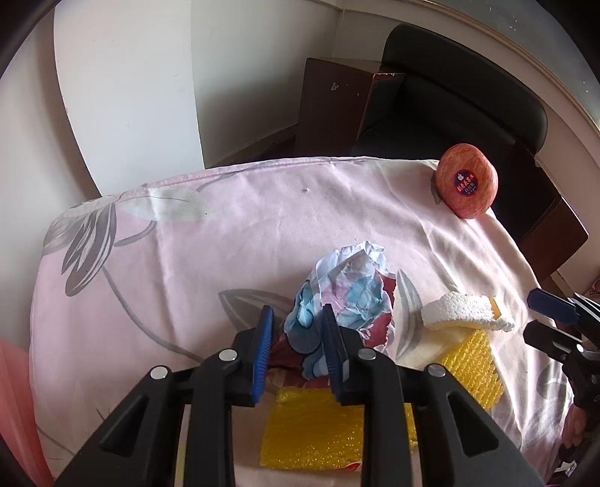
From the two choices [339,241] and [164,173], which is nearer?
[339,241]

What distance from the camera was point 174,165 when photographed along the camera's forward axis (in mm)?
462

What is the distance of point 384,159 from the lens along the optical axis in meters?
0.22

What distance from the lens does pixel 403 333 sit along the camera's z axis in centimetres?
13.5

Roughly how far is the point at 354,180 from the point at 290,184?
5.9cm

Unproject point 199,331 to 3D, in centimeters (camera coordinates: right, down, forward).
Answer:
(-5.8, 4.5, 12.0)

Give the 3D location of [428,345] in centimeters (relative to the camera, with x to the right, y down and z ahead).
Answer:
(8.9, 6.2, 13.1)

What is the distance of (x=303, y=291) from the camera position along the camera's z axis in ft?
0.38

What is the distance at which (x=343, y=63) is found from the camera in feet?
1.36

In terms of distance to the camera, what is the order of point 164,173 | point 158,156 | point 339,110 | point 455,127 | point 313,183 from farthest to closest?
point 455,127 → point 339,110 → point 164,173 → point 158,156 → point 313,183

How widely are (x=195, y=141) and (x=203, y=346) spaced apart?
0.52m

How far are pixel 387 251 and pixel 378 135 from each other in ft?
1.98

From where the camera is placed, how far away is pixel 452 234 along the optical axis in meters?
0.19

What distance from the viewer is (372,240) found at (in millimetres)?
173

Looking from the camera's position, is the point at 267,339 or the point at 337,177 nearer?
the point at 267,339

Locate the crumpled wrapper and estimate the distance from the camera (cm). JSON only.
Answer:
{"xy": [349, 296], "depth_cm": 12.6}

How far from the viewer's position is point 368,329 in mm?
123

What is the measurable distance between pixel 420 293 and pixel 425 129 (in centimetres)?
88.4
